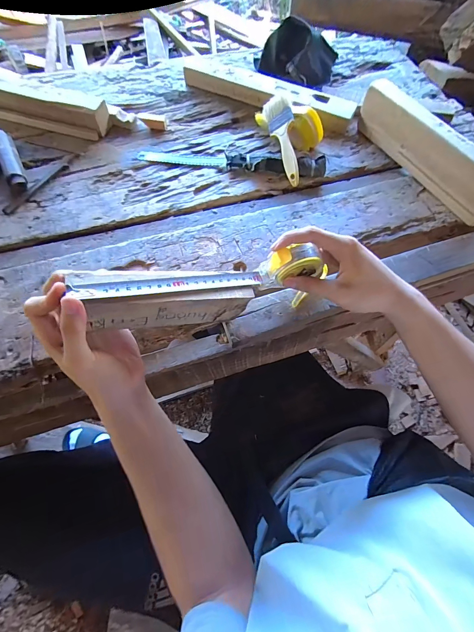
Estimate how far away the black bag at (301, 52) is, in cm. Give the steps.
Endpoints: (266, 41), (334, 64)
Actual size ≈ 14.8 cm
Apparent size = √((334 - 266)² + (64 - 41)²) = 72 px
Focal length ≈ 300 px
Depth = focal length · actual size / apparent size = 300 · 14.8 / 72 = 61.7 cm
